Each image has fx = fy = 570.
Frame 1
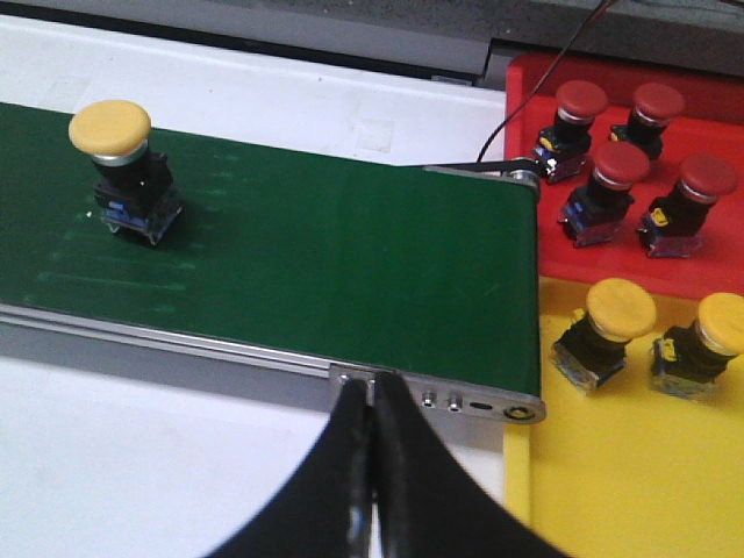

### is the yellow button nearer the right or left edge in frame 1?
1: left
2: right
1

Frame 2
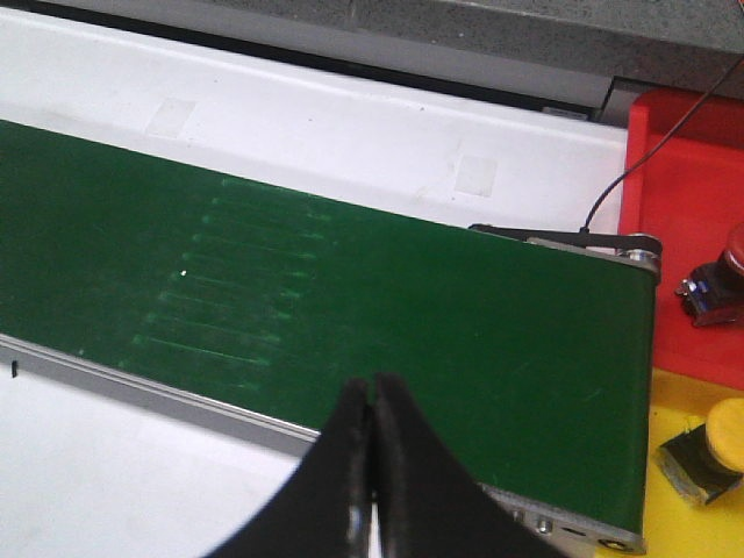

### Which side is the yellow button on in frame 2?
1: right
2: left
1

